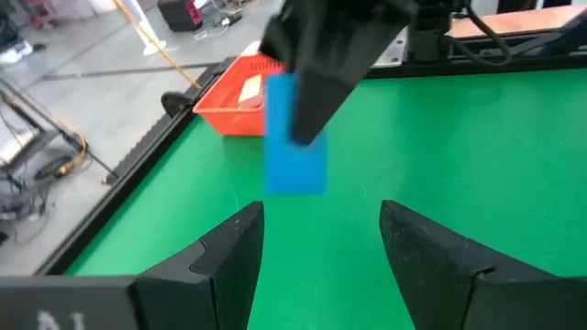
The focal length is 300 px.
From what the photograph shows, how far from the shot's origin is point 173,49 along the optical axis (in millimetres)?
3579

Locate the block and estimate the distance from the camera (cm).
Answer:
[293, 156], 16.1 cm

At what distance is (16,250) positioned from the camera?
5.876 ft

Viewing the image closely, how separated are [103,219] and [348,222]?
320 mm

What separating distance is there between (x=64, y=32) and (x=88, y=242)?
6.67 m

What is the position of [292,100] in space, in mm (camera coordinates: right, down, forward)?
(-2, -34, 150)

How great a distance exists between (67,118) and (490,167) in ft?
12.45

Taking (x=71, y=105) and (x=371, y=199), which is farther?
(x=71, y=105)

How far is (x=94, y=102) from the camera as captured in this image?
316.7 cm

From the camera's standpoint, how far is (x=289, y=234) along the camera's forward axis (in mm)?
294

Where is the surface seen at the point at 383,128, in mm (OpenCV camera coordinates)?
(107, -48, 361)

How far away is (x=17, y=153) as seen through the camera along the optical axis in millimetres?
2345

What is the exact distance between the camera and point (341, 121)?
393 mm

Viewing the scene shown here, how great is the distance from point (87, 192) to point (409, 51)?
2.29 m

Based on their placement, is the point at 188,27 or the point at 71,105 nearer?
the point at 71,105

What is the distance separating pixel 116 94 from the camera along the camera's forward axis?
10.293 feet

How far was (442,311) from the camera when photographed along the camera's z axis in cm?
7.1

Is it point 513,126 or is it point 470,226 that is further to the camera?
point 513,126
